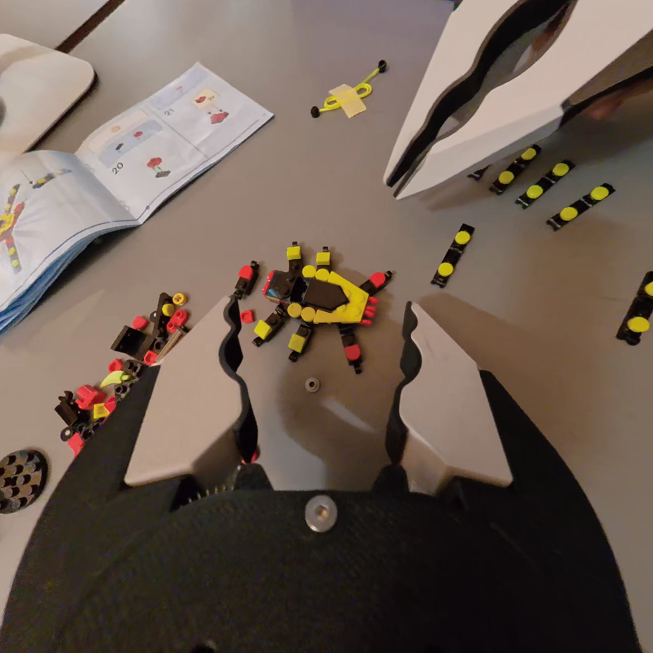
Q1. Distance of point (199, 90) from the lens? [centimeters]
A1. Point (199, 90) sits about 23.4 cm away.

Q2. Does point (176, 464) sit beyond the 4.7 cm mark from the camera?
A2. Yep.

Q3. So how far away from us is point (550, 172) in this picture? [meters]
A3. Somewhere near 0.176 m.

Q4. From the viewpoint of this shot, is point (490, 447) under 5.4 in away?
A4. Yep.

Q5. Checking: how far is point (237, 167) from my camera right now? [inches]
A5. Roughly 8.2 in from the viewpoint.

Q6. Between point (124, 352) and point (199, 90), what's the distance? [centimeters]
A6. The distance is about 22.7 cm.

